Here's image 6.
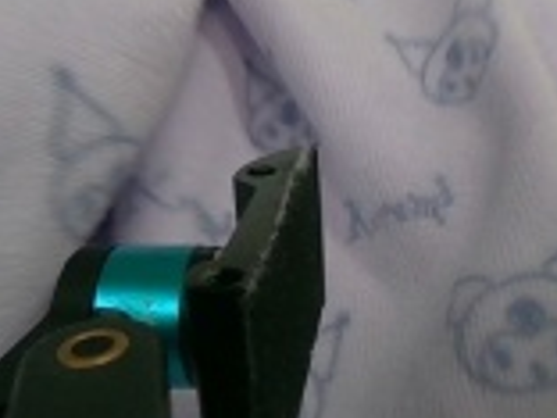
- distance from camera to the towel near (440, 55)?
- 144 mm
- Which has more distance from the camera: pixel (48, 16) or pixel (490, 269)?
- Pixel (48, 16)
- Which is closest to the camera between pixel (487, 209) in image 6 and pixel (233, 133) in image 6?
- Pixel (487, 209) in image 6
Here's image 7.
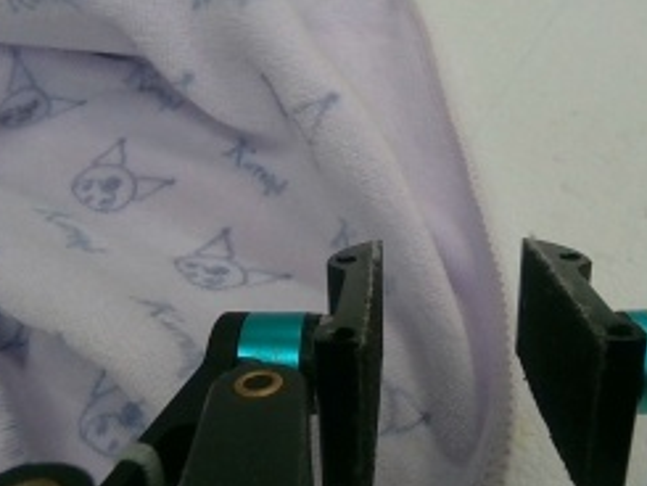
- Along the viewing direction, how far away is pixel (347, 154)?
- 136 mm
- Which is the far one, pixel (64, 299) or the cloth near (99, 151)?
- The cloth near (99, 151)
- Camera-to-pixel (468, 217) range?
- 159 mm
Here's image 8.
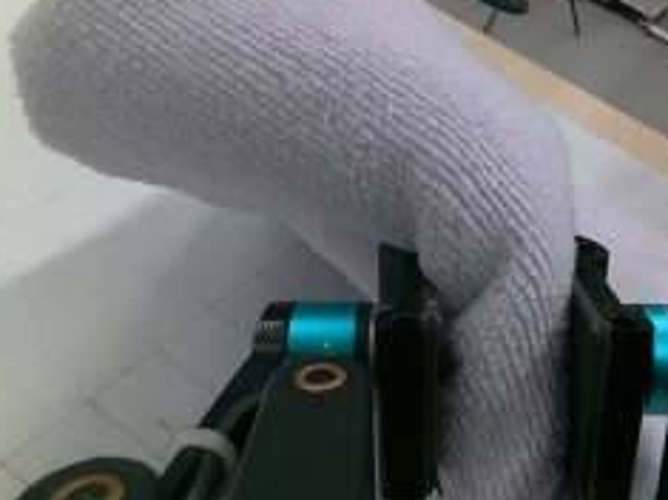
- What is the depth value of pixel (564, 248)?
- 83 mm
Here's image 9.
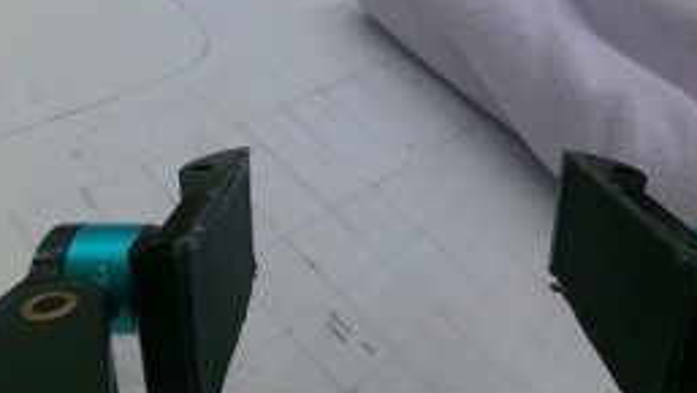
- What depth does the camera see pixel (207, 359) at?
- 77 mm
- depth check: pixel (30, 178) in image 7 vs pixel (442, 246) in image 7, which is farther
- Pixel (30, 178) in image 7
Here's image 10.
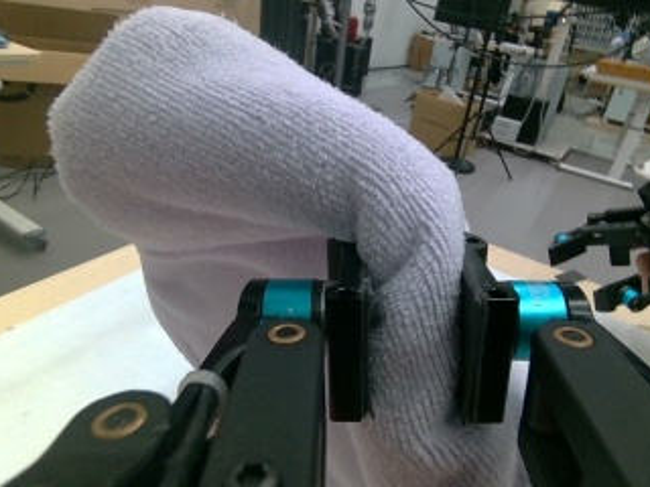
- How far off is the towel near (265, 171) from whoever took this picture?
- 85 mm
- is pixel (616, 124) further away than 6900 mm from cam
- No
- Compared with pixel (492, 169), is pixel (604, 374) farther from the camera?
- No
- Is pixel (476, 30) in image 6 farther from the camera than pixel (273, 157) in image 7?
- No
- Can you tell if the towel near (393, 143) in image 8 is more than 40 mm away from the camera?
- Yes
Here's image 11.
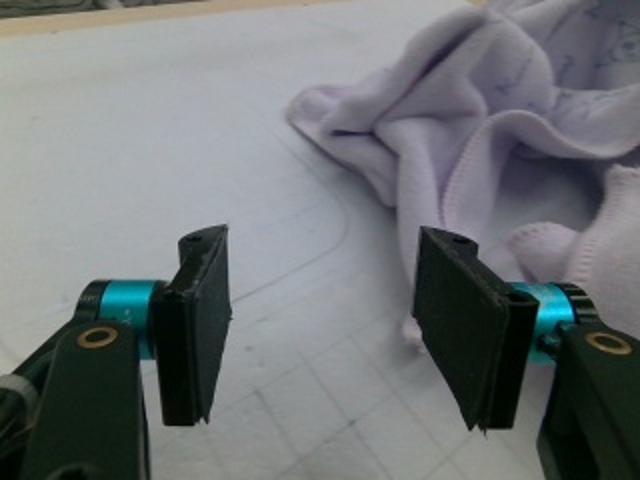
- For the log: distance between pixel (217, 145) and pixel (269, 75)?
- 84 mm
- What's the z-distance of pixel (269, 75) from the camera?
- 273 mm
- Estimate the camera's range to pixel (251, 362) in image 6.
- 74 mm
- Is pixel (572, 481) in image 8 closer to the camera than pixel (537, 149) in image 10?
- Yes
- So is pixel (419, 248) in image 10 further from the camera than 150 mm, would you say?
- No
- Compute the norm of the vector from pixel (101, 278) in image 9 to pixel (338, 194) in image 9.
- 126 mm
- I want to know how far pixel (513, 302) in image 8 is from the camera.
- 79 mm
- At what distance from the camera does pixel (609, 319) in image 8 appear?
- 71 mm
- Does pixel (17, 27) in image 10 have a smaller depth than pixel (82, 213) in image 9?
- No
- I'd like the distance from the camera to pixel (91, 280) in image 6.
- 84 mm
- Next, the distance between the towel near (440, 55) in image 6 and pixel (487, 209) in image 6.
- 36 mm
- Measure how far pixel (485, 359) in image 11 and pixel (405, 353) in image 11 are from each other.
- 81 mm
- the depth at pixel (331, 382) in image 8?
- 70 mm
